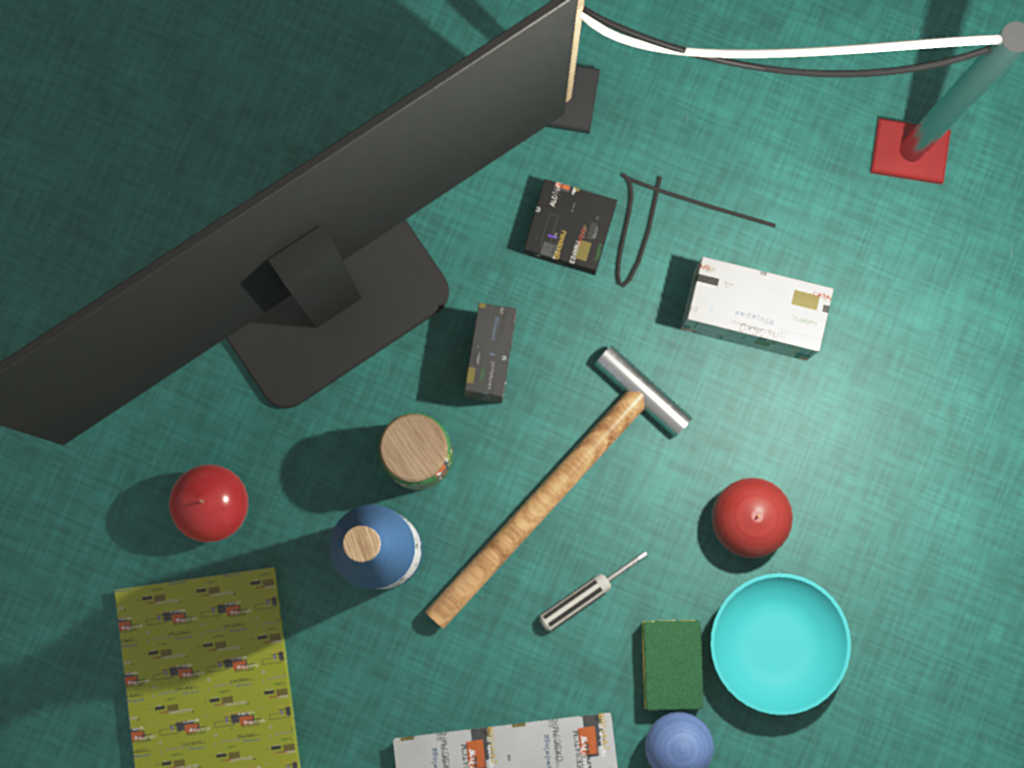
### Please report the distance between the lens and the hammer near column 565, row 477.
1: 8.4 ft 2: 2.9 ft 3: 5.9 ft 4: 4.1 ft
3

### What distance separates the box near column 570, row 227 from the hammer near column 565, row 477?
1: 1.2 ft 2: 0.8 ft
2

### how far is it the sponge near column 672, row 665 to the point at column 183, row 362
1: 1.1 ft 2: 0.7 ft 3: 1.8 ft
3

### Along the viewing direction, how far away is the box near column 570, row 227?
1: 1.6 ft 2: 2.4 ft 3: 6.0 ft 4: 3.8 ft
3

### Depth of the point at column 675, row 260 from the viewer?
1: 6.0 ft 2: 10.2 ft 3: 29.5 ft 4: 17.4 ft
1

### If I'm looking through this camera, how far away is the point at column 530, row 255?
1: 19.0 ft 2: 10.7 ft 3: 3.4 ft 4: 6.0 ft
4

